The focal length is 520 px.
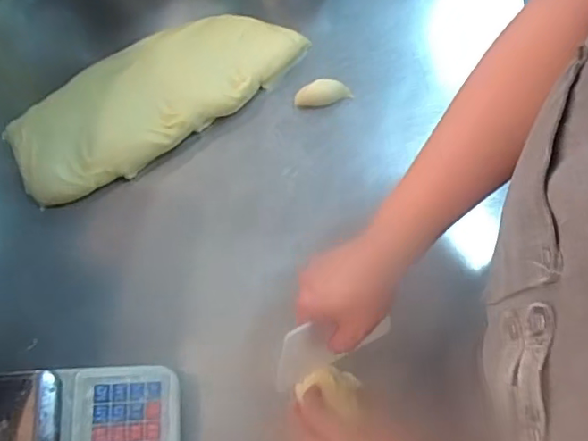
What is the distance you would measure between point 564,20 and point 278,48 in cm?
39.8

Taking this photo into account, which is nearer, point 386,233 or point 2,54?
point 386,233

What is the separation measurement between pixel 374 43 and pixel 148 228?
0.374m

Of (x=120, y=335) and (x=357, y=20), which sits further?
(x=357, y=20)

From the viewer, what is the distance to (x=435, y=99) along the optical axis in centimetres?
65.9

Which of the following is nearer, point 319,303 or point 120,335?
point 319,303

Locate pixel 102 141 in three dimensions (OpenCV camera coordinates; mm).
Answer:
(-213, -88, 588)

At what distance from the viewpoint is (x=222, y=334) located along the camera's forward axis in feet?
1.941

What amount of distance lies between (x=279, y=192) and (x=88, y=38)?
0.388 m

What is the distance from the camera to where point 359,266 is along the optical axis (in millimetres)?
418

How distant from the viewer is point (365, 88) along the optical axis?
0.662 meters

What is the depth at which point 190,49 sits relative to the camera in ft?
2.095

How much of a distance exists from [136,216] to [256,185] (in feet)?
0.466

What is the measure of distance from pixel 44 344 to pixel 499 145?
481mm

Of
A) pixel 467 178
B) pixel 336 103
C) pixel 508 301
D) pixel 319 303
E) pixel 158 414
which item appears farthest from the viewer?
pixel 336 103

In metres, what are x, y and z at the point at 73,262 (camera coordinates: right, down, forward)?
(-0.243, 0.047, 0.581)

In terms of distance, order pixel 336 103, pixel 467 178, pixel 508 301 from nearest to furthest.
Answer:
pixel 508 301
pixel 467 178
pixel 336 103

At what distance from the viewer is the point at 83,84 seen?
61.3cm

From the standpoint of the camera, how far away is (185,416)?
558mm

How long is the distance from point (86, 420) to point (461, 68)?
584 mm

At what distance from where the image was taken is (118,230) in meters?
0.598

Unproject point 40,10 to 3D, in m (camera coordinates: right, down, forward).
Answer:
(-0.342, -0.284, 0.719)

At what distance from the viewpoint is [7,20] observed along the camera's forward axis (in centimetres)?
69.4
